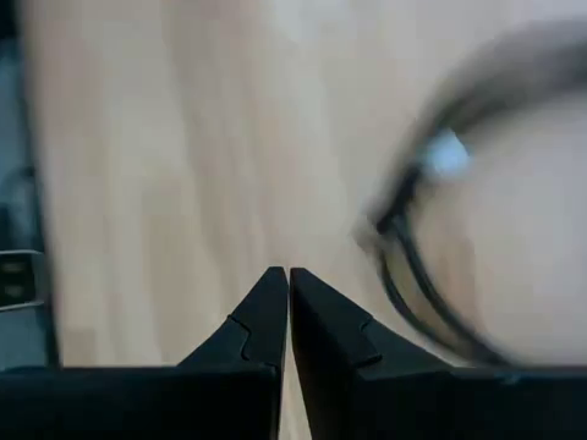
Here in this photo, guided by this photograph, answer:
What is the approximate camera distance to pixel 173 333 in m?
0.251

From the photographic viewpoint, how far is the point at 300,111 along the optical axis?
21.6 cm

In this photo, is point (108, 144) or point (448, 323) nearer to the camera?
point (448, 323)

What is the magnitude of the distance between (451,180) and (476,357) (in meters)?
0.078

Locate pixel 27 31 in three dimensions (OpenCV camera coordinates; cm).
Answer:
(-23.5, -16.7, 32.7)

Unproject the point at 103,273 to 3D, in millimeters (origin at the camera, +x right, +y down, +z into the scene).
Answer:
(-140, 39, 280)

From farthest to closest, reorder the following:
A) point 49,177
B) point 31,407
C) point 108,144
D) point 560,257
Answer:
1. point 49,177
2. point 108,144
3. point 560,257
4. point 31,407

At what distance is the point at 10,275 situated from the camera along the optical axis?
276 mm

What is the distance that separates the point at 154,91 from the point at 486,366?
0.246m

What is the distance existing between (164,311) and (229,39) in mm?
176

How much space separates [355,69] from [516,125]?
3.06 inches

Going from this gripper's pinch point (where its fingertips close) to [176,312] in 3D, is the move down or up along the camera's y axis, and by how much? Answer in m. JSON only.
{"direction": "down", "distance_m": 0.041}

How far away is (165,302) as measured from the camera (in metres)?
0.254

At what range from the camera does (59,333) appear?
0.989 ft

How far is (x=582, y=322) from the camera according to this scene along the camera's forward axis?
16.5 cm

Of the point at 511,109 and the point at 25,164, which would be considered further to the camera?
the point at 25,164

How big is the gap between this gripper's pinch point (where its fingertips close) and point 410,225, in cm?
9.9

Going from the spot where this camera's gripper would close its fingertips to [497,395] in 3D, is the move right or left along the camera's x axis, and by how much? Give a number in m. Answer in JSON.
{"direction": "right", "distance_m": 0.018}

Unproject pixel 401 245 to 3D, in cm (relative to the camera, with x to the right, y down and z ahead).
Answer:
(5.0, 1.2, 19.3)

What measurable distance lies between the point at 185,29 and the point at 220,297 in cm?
17.3

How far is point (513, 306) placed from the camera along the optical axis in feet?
0.571

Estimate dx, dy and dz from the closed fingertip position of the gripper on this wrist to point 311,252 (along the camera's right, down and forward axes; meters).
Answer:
(0.009, -0.001, 0.103)

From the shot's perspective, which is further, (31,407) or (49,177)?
(49,177)

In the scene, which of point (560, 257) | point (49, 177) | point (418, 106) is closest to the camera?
point (560, 257)

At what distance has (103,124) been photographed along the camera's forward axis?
28.2 centimetres

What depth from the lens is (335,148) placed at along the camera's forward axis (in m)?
0.208

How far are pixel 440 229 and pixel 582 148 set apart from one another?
0.198ft
